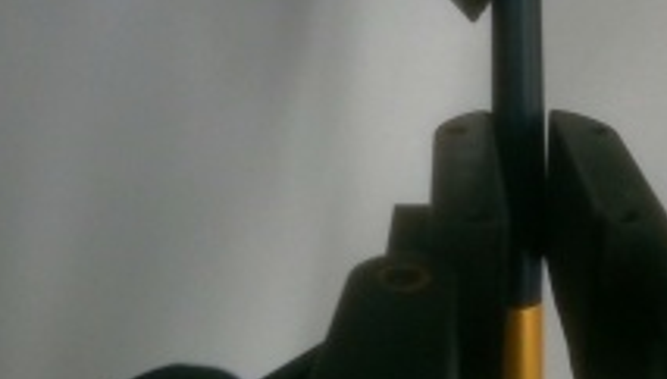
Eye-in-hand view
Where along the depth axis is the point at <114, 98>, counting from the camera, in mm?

164

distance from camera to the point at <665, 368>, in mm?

66

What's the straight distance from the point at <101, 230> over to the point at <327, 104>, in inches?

2.3

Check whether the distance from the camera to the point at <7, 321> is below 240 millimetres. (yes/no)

Yes.

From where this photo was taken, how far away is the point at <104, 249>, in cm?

16.9

